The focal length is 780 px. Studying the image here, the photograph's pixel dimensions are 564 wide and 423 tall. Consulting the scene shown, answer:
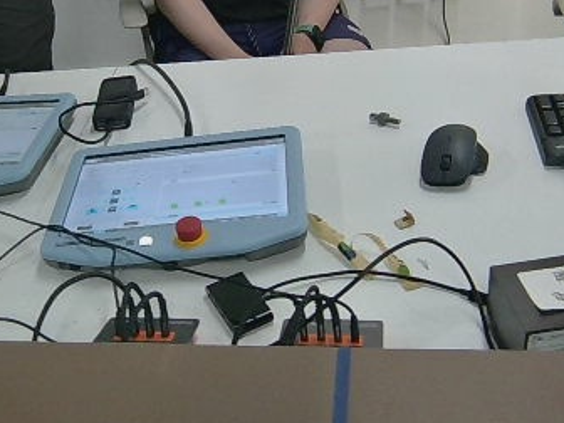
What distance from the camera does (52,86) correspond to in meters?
1.199

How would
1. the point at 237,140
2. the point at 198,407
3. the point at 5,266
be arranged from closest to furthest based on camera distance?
the point at 198,407 → the point at 5,266 → the point at 237,140

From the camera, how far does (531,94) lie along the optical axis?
104.7 cm

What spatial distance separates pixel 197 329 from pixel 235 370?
18.3 cm

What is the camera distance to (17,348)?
2.047 feet

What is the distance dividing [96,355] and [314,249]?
0.994 ft

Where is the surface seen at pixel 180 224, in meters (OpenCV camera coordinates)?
(-0.107, 0.013, 0.816)

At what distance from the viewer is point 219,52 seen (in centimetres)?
163.5

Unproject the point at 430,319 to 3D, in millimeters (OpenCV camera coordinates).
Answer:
(138, 101, 754)

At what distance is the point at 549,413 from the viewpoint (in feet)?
1.773

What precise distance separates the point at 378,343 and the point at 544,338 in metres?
0.135

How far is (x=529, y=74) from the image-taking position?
1086mm

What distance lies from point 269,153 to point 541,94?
357mm

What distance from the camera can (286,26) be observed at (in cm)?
164.5

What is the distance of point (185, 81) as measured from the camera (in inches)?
46.38

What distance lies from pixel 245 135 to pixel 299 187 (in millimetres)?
136

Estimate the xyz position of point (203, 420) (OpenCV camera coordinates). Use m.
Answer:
(-0.056, 0.147, 0.557)

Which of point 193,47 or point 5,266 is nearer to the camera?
point 5,266

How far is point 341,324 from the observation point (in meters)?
0.704

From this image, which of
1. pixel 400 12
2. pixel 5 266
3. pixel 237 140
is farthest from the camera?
pixel 400 12

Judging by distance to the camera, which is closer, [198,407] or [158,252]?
[198,407]

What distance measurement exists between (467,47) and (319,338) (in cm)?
63.3

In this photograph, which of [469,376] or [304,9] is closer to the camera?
[469,376]
